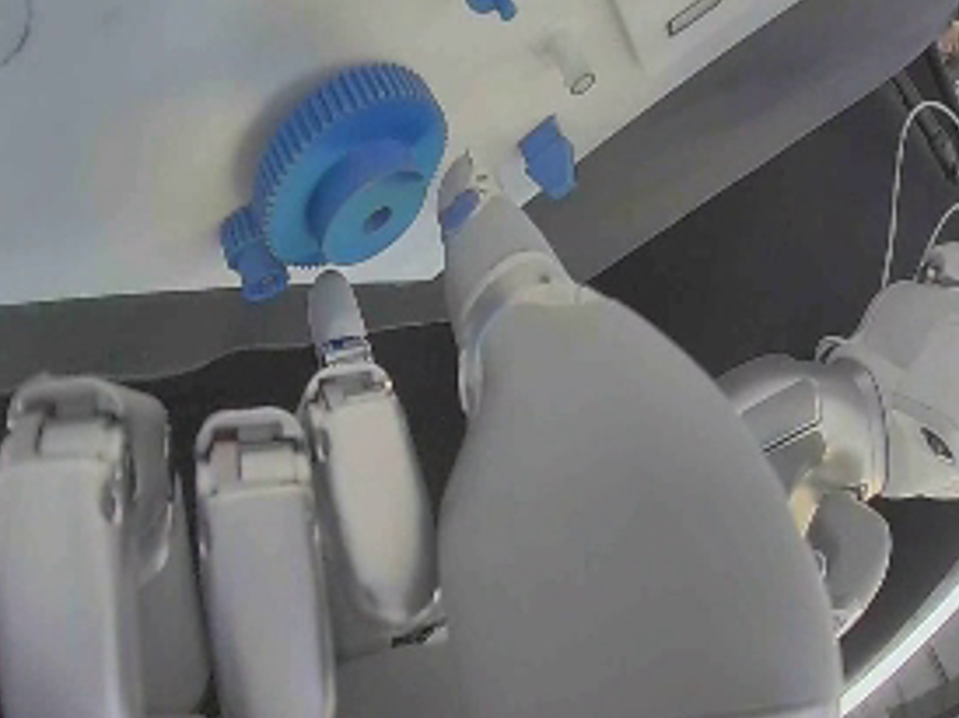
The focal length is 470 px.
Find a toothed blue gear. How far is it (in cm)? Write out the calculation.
Position in the image: (344, 176)
Edge pixels: (269, 248), (430, 87)
Span in the image = √((430 - 269)² + (248 - 87)²) = 228 px
Physical span ≈ 5.9 cm
Depth = focal length × physical span / span in the image = 470 × 5.9 / 228 = 12.2 cm
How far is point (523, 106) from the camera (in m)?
0.176
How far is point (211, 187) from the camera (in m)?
0.124
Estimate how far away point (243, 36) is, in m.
0.088
